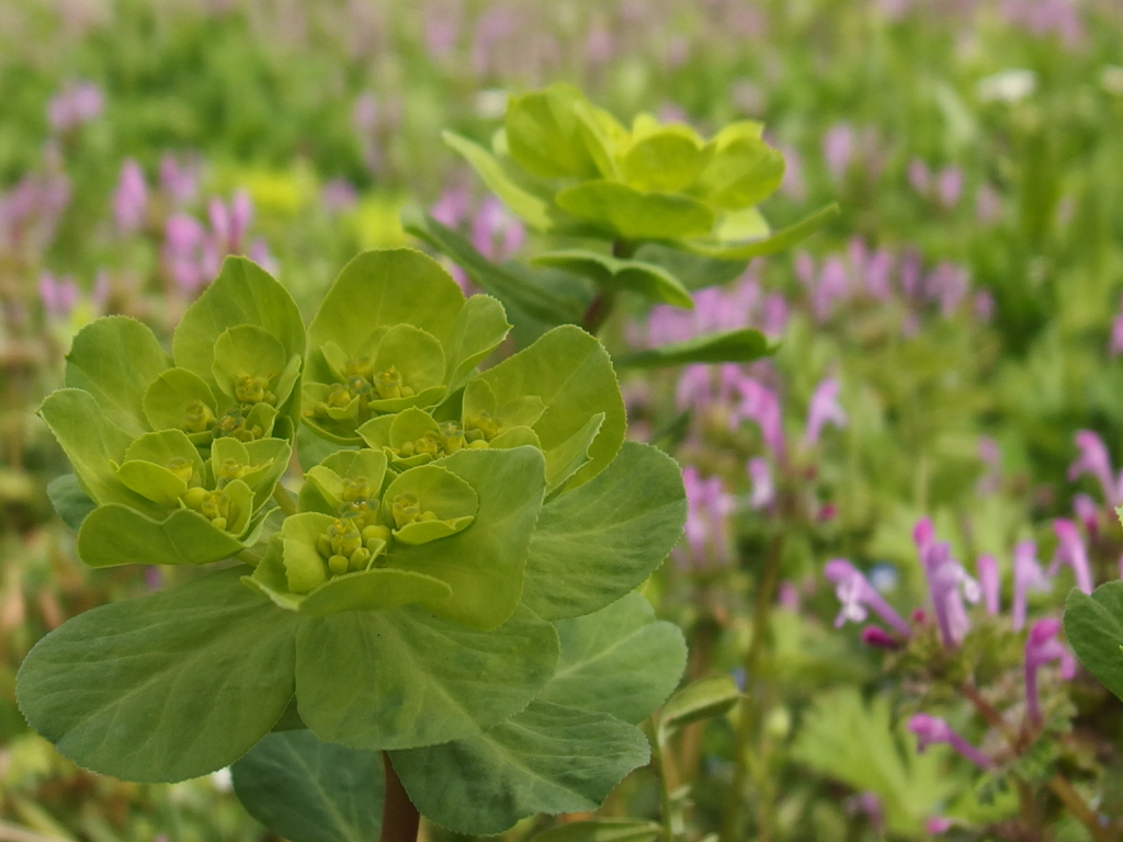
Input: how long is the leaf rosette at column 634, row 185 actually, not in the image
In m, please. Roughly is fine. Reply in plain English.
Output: It measures roughly 0.04 m.
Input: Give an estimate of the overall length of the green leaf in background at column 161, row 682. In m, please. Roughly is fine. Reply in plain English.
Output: 0.02 m end to end.
